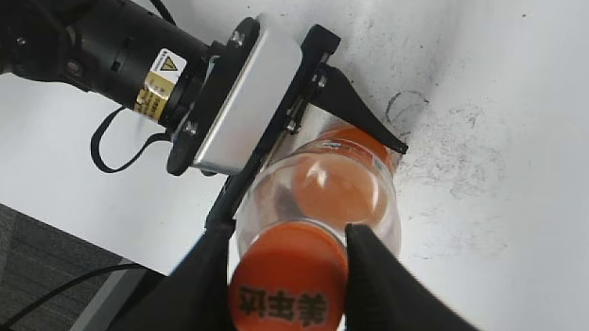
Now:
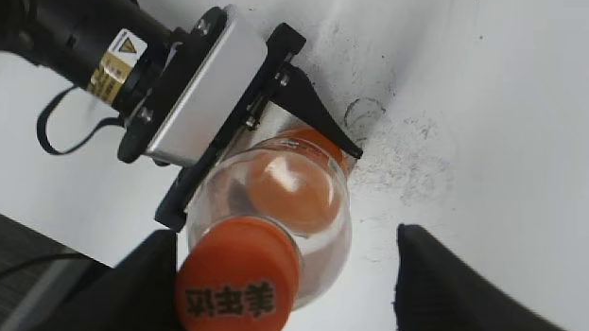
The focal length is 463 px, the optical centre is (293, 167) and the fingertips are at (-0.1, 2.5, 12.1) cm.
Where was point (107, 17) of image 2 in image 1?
[147, 39]
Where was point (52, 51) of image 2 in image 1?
[99, 77]
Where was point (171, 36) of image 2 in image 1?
[208, 50]
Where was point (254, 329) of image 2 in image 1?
out of view
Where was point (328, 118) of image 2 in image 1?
[369, 115]
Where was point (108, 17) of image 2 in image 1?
[148, 39]
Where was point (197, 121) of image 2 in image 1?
[239, 130]
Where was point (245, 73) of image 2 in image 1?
[282, 79]
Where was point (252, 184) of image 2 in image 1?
[298, 189]
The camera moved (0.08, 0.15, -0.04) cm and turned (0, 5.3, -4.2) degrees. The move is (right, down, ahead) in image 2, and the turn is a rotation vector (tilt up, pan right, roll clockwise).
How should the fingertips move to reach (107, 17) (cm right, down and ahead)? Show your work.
Same point in image 1: (147, 39)
Lens distortion: small
Corrected for the turn = (147, 39) rotated by (0, -5.3, 4.2) degrees = (109, 22)
Disparity in y = 22 - 17 = 5 px, too small to triangulate
Estimated depth ≈ 23.8 cm
Right of the camera = (x - centre x) × depth / focal length = (107 - 293) × 23.8 / 463 = -9.6 cm
Down from the camera = (y - centre y) × depth / focal length = (17 - 167) × 23.8 / 463 = -7.7 cm
From the fingertips = (right, down, depth) - fingertips = (-9.6, -7.7, 23.8) - (-0.1, 2.5, 12.1) = (-9.5, -10.2, 11.7) cm
Is that point where the fingertips would close? no
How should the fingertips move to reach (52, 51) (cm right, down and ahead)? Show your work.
Same point in image 1: (99, 77)
Lens distortion: small
Corrected for the turn = (99, 77) rotated by (0, -5.3, 4.2) degrees = (54, 57)
Disparity in y = 57 - 51 = 6 px, too small to triangulate
Estimated depth ≈ 23.8 cm
Right of the camera ≈ -12.2 cm
Down from the camera ≈ -5.9 cm
From the fingertips = (right, down, depth) - fingertips = (-12.2, -5.9, 23.8) - (-0.1, 2.5, 12.1) = (-12.1, -8.4, 11.7) cm
Is that point where the fingertips would close? no
